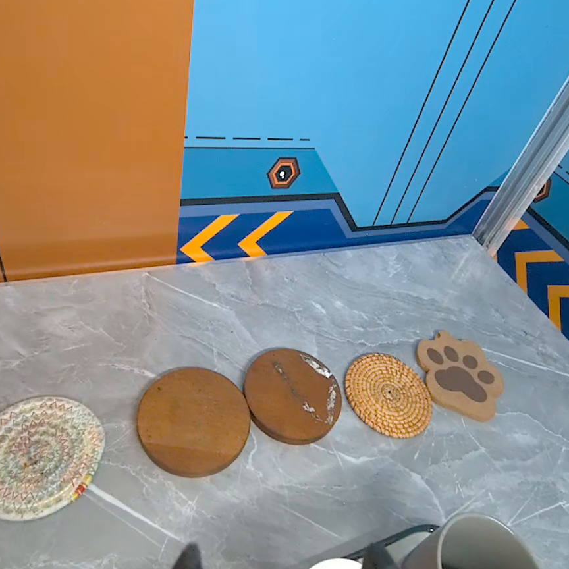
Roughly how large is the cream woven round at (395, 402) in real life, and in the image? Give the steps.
True size ~ 10.7 cm
Endpoints: (352, 365), (426, 428)
Apparent size = sqrt((426 - 352)**2 + (428 - 365)**2) = 97 px
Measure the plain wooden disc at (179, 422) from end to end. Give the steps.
True size ~ 10.7 cm
Endpoints: (137, 422), (249, 422)
Apparent size = 249 - 137 = 112 px
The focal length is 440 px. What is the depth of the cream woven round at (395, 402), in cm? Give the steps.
Depth = focal length * true size / apparent size = 440 * 10.7 / 97 = 48.5 cm
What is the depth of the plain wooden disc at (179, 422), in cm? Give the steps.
Depth = focal length * true size / apparent size = 440 * 10.7 / 112 = 42.0 cm
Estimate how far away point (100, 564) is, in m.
0.348
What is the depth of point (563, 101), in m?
0.682
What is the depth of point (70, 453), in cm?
38.9
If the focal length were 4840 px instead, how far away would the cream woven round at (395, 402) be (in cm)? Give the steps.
Depth = focal length * true size / apparent size = 4840 * 10.7 / 97 = 533.9 cm
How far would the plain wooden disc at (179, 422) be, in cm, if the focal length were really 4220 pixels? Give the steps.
Depth = focal length * true size / apparent size = 4220 * 10.7 / 112 = 403.2 cm
